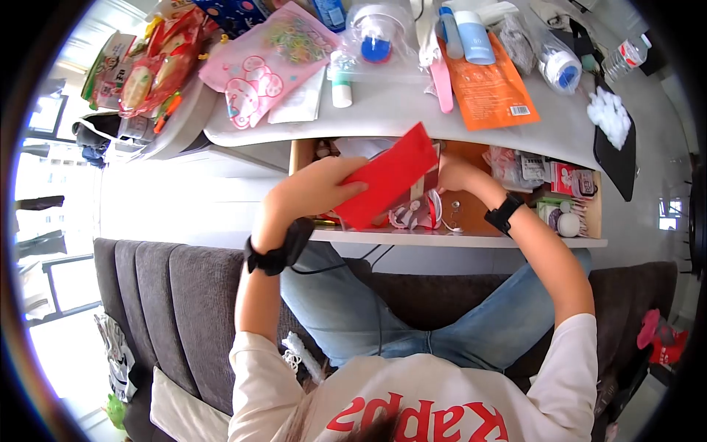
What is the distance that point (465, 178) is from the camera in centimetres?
29.5

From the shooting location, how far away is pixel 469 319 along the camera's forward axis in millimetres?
414

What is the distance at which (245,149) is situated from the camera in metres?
0.55

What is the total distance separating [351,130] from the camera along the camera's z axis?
304mm

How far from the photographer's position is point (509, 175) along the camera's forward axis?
33.6 centimetres

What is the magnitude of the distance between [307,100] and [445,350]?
0.49 m

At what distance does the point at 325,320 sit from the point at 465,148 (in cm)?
42.7

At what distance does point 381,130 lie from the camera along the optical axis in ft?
0.99

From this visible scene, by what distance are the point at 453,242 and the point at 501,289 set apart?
201mm

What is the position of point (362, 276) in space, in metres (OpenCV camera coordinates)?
(0.004, 0.126, 0.542)

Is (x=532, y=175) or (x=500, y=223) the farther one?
(x=532, y=175)

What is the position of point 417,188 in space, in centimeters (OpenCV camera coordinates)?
(8.8, -5.5, 34.2)

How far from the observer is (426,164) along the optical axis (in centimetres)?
30.7

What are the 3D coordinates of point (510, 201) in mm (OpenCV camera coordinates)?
(186, -28, 240)

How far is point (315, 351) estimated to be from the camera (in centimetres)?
47.4

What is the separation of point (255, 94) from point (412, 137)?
9.89 inches

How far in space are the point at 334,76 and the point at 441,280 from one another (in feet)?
1.55

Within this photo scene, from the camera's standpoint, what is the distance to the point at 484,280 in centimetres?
47.5

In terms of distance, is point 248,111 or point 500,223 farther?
point 248,111

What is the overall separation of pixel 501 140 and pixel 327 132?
259 mm
